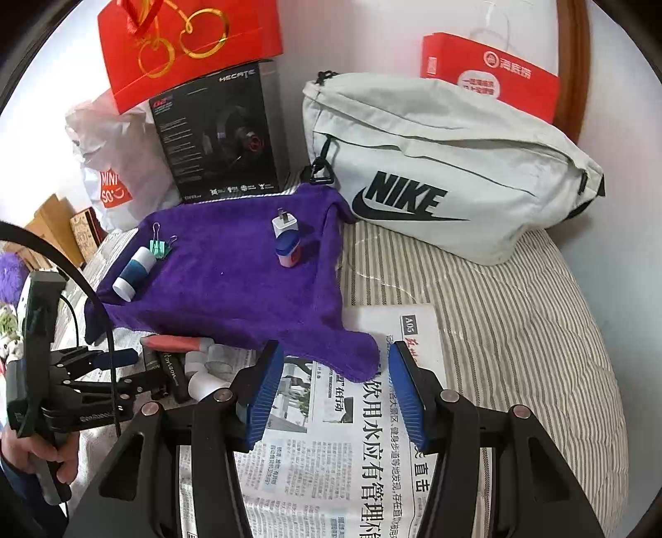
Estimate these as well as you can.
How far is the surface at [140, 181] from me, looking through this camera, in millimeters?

325

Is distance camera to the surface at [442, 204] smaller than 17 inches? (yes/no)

Yes.

